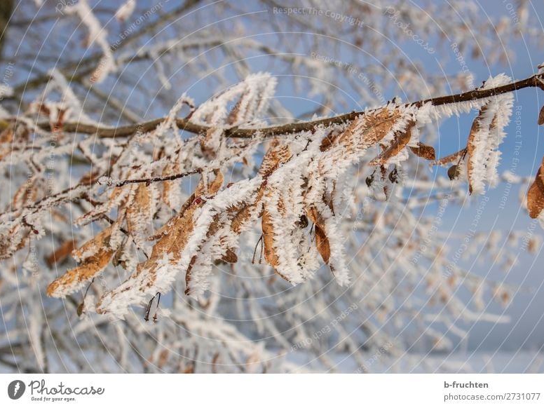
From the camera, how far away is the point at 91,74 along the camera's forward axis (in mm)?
1544

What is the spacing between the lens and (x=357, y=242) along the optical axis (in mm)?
1625

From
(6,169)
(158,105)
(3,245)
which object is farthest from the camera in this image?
(158,105)

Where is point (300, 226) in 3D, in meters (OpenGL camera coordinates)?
(0.03, -0.03, -0.51)

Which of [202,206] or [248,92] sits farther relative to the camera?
[248,92]

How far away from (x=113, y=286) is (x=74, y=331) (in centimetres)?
26

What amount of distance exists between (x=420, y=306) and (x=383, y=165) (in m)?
1.36

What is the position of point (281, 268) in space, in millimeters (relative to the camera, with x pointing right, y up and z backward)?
(9, -63, -446)

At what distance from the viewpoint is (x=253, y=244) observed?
0.79m

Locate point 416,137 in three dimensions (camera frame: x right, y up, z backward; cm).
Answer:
(15, 7, -46)

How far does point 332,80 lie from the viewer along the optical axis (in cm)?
160

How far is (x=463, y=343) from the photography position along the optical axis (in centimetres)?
166

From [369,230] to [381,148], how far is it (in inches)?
44.0

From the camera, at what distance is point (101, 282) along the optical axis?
1338mm

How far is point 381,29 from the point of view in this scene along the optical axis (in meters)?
1.54

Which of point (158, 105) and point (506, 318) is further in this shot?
point (158, 105)

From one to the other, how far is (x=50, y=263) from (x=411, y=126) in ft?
4.29

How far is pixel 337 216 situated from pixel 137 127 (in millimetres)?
405

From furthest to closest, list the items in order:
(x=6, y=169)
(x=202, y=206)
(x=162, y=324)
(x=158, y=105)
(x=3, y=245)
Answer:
(x=158, y=105), (x=162, y=324), (x=6, y=169), (x=3, y=245), (x=202, y=206)

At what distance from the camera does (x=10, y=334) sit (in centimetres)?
158

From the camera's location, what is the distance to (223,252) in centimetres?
47

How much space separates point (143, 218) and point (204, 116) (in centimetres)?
24

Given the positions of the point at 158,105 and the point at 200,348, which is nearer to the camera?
the point at 200,348
